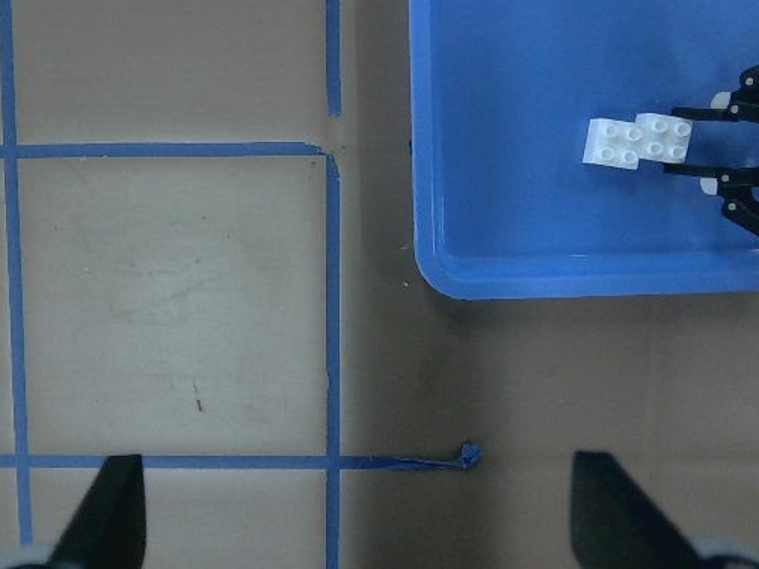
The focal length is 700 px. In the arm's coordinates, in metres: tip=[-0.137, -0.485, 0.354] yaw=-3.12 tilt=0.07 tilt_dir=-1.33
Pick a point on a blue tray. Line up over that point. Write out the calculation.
Blue tray: pixel (560, 17)
Going straight down, the gripper lands at: (336, 266)
Offset right in the picture ≈ 0.164 m
Offset up in the picture ≈ 0.178 m
Picture right, in the arm's axes = (cos(yaw), sin(yaw)) = (cos(-3.12), sin(-3.12)) = (-1.000, -0.022)
Picture up, in the arm's axes = (-sin(yaw), cos(yaw)) = (0.022, -1.000)
Move = offset right · picture right + offset up · picture up = 0.164 · (-1.000, -0.022) + 0.178 · (0.022, -1.000) = (-0.160, -0.182) m
New position = tip + move = (-0.137, -0.485) + (-0.160, -0.182) = (-0.297, -0.667) m
Length of the move = √((-0.160)² + (-0.182)²) = 0.242 m
Lined up to begin with (within 0.02 m)? 0.242 ≥ 0.02, so no
